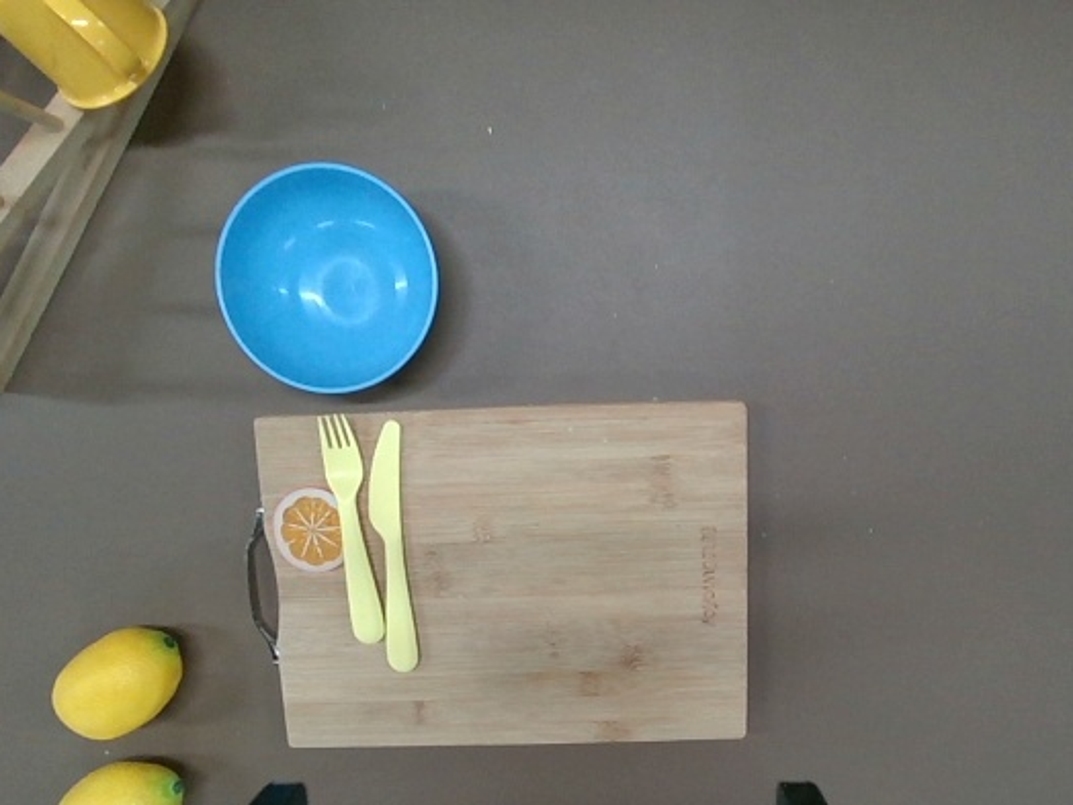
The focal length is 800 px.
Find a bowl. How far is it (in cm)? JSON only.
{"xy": [326, 277], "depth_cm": 51.0}
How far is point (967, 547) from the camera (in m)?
0.549
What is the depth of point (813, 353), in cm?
52.9
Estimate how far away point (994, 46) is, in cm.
49.6
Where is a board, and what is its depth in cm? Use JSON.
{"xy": [514, 572], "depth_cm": 54.3}
